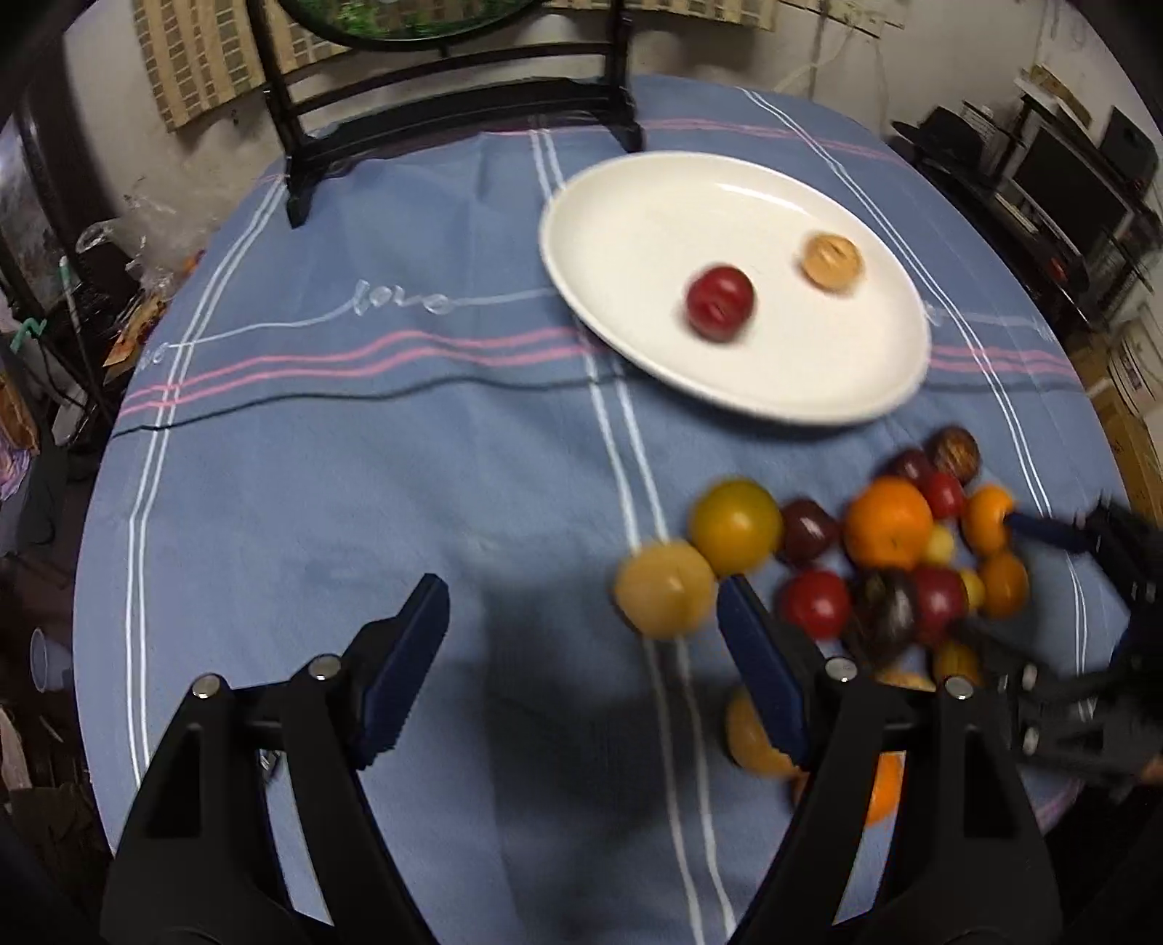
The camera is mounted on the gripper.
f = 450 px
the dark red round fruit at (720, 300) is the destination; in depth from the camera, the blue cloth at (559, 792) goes farther
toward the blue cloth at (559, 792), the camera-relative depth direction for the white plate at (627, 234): closer
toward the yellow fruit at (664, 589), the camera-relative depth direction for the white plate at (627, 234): closer
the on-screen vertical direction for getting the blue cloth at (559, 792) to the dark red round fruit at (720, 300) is up
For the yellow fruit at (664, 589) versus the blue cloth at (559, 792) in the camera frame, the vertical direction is up.
